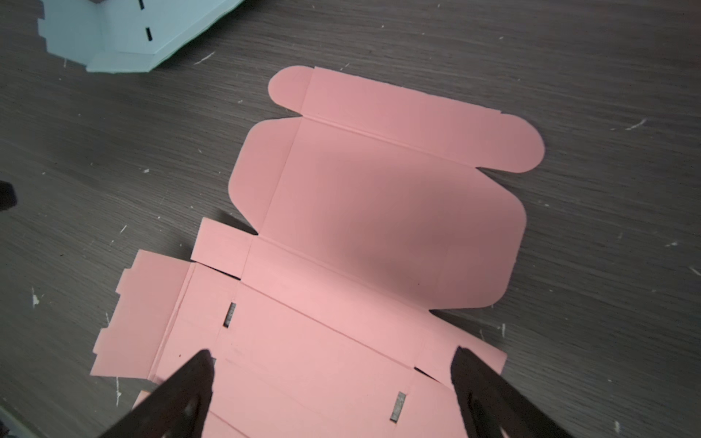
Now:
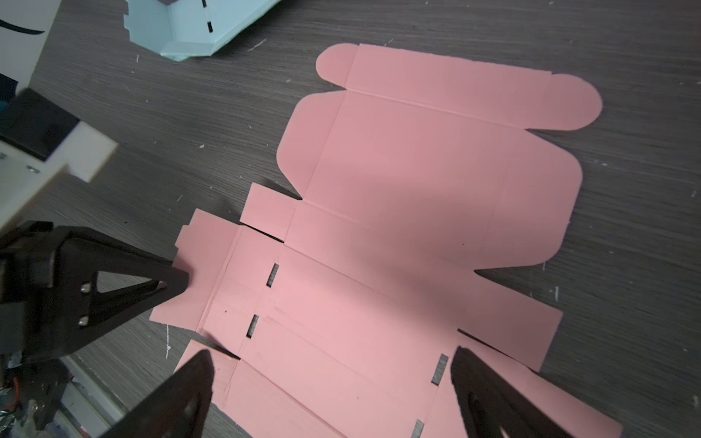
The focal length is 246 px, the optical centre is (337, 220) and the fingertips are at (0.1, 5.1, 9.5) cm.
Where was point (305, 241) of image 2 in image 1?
[262, 279]
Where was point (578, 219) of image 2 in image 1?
[523, 258]
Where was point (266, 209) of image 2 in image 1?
[219, 245]
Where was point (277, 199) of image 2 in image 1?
[231, 235]
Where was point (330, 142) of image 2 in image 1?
[286, 173]
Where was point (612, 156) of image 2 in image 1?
[553, 197]
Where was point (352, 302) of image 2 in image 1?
[312, 343]
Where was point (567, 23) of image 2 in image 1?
[515, 61]
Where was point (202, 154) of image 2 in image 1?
[147, 180]
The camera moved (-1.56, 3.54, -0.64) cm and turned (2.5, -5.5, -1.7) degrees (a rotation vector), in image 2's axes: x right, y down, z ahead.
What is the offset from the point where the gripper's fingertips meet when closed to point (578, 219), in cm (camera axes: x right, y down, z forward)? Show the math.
Match in image 1: (523, 258)
Lens distortion: small
Corrected for the turn = (523, 258) rotated by (-2.5, 5.5, 1.7) degrees = (564, 279)
Disparity in y = 279 − 219 = 60 px
Pixels from centre = 279 − 220 = 59 px
Depth = (focal length × move down − pixels from centre × move ahead) / disparity = (246 × 3.54 − 59 × (-0.64)) / 60 = (870.84 − (-37.76)) / 60 = 908.6 / 60 = 15.1 cm
Right of the camera = (x − centre x) × depth / focal length = (578 − 337) × 15.1 / 246 = 14.8 cm
Down from the camera = (y − centre y) × depth / focal length = (219 − 220) × 15.1 / 246 = -0.1 cm
Offset = (right, down, depth) − fingertips = (14.8, -0.1, 15.1) − (0.1, 5.1, 9.5) = (14.7, -5.2, 5.6) cm
Would closing now pinch that exact spot? no
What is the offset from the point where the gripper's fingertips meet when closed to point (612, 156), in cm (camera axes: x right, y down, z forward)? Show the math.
Match in image 1: (553, 197)
Lens distortion: small
Corrected for the turn = (553, 197) rotated by (-2.5, 5.5, 1.7) degrees = (599, 213)
Disparity in y = 213 − 156 = 57 px
Pixels from centre = 213 − 220 = -7 px
Depth = (focal length × move down − pixels from centre × move ahead) / disparity = (246 × 3.54 − (-7) × (-0.64)) / 57 = (870.84 − 4.48) / 57 = 866.36 / 57 = 15.2 cm
Right of the camera ≈ 17.1 cm
Down from the camera ≈ -3.7 cm
Offset = (right, down, depth) − fingertips = (17.1, -3.7, 15.2) − (0.1, 5.1, 9.5) = (17.0, -8.8, 5.7) cm
Would closing now pinch that exact spot? no
